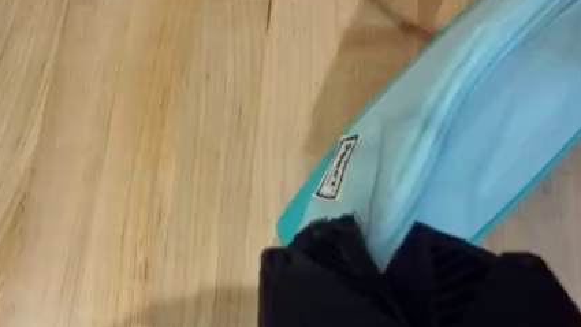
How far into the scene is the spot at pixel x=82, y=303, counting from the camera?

The z-distance from the camera to the spot at pixel x=82, y=303 is 10.4 inches.

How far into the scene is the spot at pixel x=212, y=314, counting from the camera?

The z-distance from the camera to the spot at pixel x=212, y=314 is 10.2 inches.

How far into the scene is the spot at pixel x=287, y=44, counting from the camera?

The z-distance from the camera to the spot at pixel x=287, y=44 is 12.2 inches.

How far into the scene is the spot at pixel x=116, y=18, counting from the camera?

The z-distance from the camera to the spot at pixel x=116, y=18 is 12.8 inches.

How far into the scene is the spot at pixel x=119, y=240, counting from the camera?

The z-distance from the camera to the spot at pixel x=119, y=240 is 10.9 inches.

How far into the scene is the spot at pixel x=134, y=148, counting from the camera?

The z-distance from the camera to the spot at pixel x=134, y=148 is 11.6 inches.

